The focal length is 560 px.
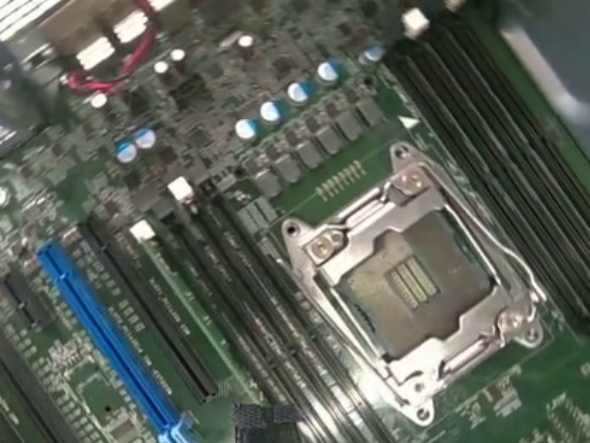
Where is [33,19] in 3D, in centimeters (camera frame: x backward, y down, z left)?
(-19.2, -7.3, 9.4)

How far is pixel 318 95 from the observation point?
9.45 inches

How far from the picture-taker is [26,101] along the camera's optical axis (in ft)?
0.71

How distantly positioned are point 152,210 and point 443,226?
0.12m

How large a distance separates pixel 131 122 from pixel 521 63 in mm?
170

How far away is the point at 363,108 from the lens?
9.26 inches

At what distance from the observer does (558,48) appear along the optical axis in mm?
231

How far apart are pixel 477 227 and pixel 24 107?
0.633 feet

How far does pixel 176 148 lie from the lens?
0.23 meters

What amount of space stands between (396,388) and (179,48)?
6.73 inches

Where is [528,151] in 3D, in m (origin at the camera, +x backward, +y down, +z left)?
(-0.244, -0.030, -0.097)

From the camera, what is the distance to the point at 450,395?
24.4cm

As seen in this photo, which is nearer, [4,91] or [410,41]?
[4,91]

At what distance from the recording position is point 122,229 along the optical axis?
23.2cm

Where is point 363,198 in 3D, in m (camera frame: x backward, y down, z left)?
(-0.238, -0.010, -0.028)

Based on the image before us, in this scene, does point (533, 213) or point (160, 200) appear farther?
point (533, 213)

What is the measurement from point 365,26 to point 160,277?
0.14 meters

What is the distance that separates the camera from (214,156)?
0.24m

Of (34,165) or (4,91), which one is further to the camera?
(34,165)

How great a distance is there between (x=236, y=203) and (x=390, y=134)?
7.2 centimetres

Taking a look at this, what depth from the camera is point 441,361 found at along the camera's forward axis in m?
0.24
